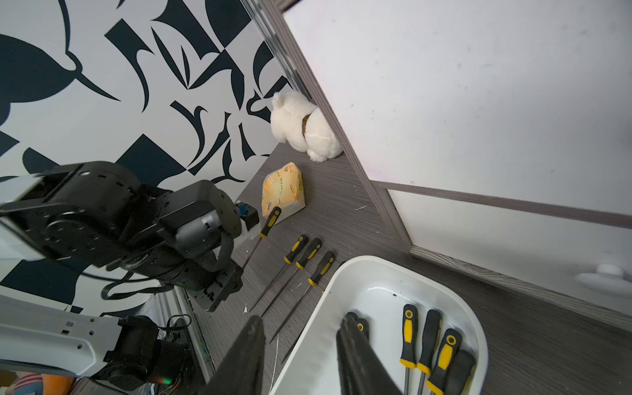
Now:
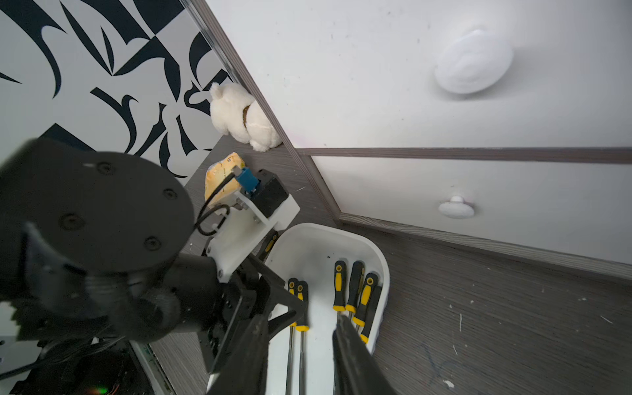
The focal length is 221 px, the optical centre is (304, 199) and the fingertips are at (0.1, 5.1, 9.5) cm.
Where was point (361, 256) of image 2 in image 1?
[438, 304]
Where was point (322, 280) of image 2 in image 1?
[386, 323]
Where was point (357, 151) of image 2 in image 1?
[458, 195]
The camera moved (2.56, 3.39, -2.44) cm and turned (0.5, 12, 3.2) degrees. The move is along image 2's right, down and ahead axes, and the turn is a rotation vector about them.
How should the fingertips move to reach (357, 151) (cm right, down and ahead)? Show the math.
Match in image 1: (458, 195)
Lens distortion: small
Corrected for the turn = (458, 195) rotated by (-0.5, -12, -3.2) degrees = (397, 191)
Disparity in x = 397 - 357 = 40 px
Pixels from centre = 397 - 304 = 93 px
Depth = (focal length × move right - pixels from centre × move ahead) / disparity = (221 × 2.56 - 93 × (-2.44)) / 40 = (565.76 - (-226.92)) / 40 = 792.68 / 40 = 19.8 cm
Right of the camera ≈ 4.7 cm
Down from the camera ≈ -4.0 cm
From the fingertips = (right, down, depth) - fingertips = (4.7, -4.0, 19.8) - (0.1, 5.1, 9.5) = (4.6, -9.1, 10.3) cm
Is that point where the fingertips would close? no
